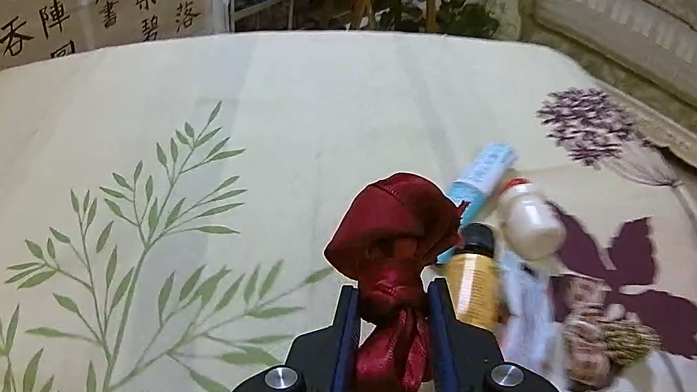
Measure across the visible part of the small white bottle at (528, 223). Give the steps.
True size ≈ 4.1 cm
Endpoints: (504, 186), (549, 255)
Size in pixels = √((549 - 504)² + (255 - 186)²) = 82 px
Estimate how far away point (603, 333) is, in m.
0.159
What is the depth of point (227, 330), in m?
0.153
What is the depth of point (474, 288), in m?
0.158
